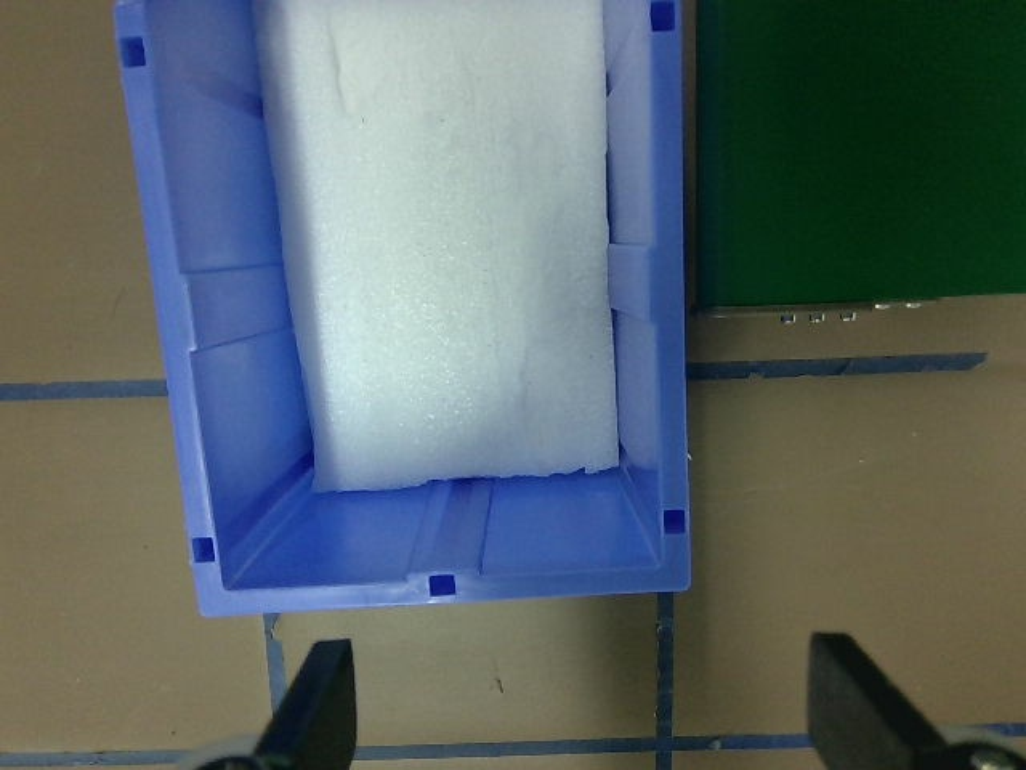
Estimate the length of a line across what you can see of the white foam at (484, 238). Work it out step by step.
True span ~ 16.6 cm
Opposite edges: (284, 245), (606, 234)
Span in pixels = sqrt((606 - 284)**2 + (245 - 234)**2) = 322 px
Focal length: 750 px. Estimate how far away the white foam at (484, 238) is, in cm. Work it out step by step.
Depth = focal length * true span / span in pixels = 750 * 16.6 / 322 = 38.7 cm
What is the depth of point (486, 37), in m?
0.367
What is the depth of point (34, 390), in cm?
43.3
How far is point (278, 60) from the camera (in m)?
0.370
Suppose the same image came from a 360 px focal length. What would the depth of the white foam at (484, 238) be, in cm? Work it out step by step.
Depth = focal length * true span / span in pixels = 360 * 16.6 / 322 = 18.6 cm
